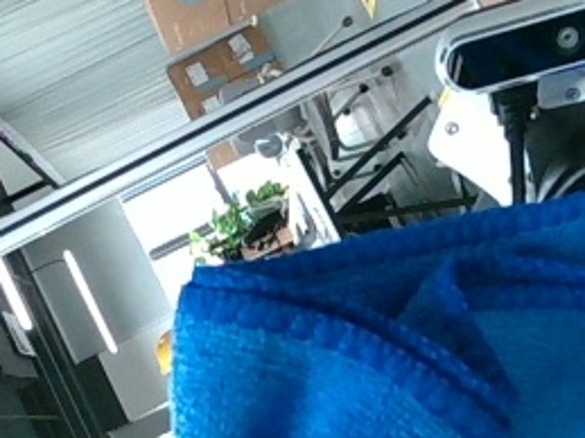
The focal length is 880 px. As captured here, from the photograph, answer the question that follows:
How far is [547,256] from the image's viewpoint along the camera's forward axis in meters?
0.165

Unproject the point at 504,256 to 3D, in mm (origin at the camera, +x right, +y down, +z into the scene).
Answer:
(39, 7, 162)

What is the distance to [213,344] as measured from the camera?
139 millimetres

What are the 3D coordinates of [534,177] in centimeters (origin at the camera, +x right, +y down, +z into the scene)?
(9.3, -1.5, 34.2)

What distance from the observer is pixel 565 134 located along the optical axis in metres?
0.330

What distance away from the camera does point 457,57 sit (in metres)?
0.311

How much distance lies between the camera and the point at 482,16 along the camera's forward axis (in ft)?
1.020

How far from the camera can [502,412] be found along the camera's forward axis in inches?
5.32

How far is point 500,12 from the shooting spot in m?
0.309

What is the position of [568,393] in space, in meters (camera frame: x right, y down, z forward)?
(0.051, 0.033, 0.160)

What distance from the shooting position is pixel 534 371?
15.9 cm

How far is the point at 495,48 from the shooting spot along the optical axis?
309mm
